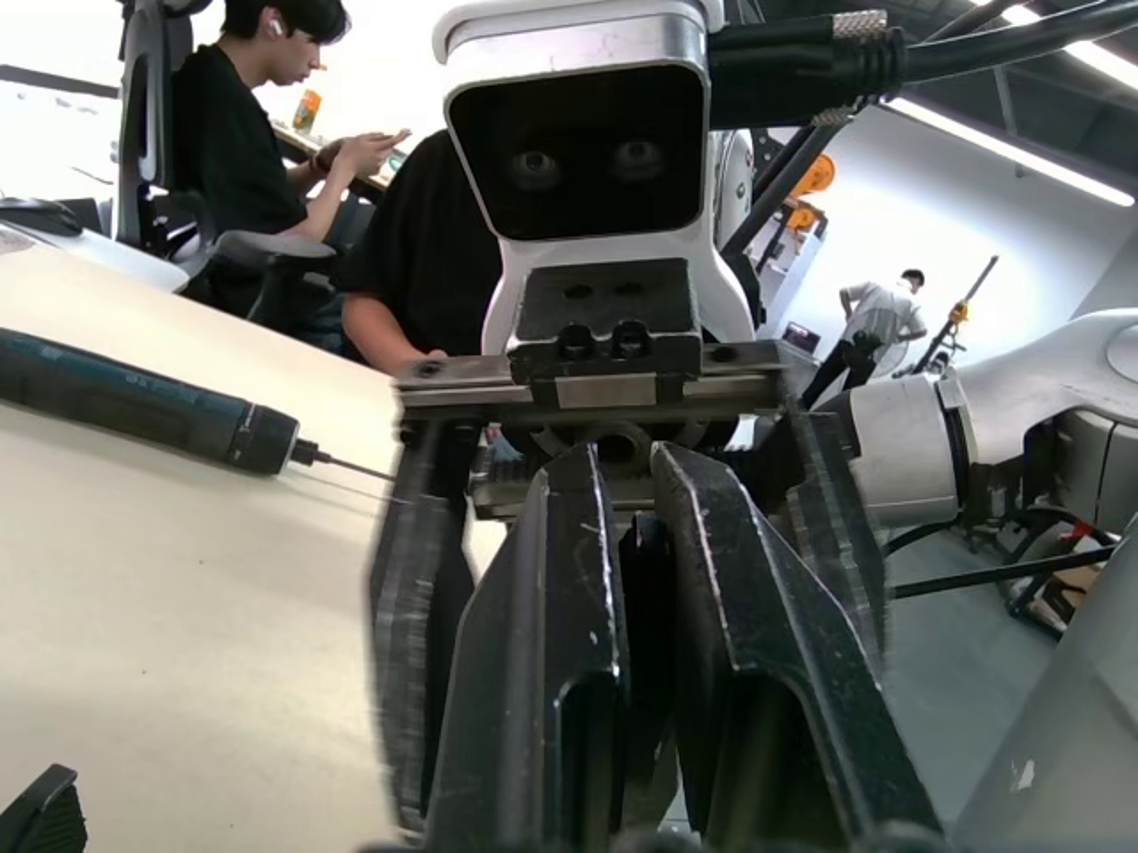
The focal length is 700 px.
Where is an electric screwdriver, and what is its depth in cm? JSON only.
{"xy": [136, 406], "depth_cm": 38.9}
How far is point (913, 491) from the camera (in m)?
0.292
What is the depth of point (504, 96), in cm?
10.7
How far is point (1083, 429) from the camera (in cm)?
25.9
